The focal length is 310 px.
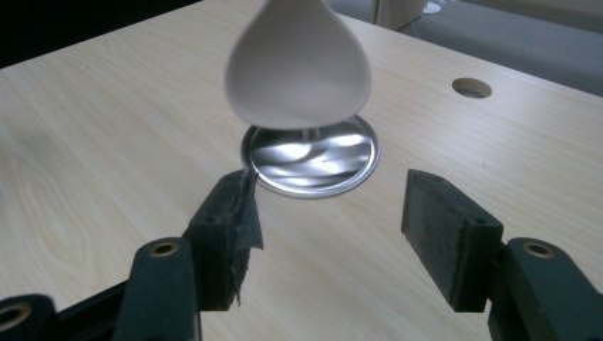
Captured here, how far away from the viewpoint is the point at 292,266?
24.4cm

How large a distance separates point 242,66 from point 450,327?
0.720 ft

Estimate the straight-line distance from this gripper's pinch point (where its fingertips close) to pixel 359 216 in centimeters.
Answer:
17.1

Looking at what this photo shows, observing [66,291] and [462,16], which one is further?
[462,16]

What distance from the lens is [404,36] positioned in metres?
0.52

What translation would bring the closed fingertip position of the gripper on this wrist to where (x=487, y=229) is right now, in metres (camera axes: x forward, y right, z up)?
(-0.046, 0.032, -0.006)

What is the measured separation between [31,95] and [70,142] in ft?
0.46

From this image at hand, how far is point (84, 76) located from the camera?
45.0cm

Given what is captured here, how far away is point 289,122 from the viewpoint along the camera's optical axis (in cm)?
18.5

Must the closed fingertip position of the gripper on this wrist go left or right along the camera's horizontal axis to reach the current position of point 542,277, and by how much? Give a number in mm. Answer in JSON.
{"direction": "right", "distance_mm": 35}

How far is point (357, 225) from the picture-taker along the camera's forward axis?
0.27 metres

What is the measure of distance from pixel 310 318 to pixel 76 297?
0.584 feet

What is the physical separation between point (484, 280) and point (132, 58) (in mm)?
550

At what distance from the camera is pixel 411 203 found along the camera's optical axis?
3.78 inches

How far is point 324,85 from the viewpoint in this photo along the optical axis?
7.45 inches

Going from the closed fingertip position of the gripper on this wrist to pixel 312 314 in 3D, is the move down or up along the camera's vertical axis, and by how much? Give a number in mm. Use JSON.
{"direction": "down", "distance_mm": 96}

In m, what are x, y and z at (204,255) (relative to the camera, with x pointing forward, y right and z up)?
(0.069, -0.022, -0.019)

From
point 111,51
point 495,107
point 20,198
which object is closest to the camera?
point 20,198

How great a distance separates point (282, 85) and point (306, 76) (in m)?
0.02

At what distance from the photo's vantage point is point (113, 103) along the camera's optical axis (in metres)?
0.40

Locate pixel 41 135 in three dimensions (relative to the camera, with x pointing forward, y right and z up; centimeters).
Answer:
(36.2, -30.5, 4.1)

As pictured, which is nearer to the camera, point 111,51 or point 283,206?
point 283,206

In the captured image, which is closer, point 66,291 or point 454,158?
point 66,291

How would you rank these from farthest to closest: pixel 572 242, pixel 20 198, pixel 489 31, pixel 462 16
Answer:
1. pixel 462 16
2. pixel 489 31
3. pixel 20 198
4. pixel 572 242

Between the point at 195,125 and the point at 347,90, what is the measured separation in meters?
0.23

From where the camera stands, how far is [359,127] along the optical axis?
1.139 feet

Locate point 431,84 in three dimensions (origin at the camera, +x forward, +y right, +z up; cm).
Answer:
(41.6, 17.6, 11.6)
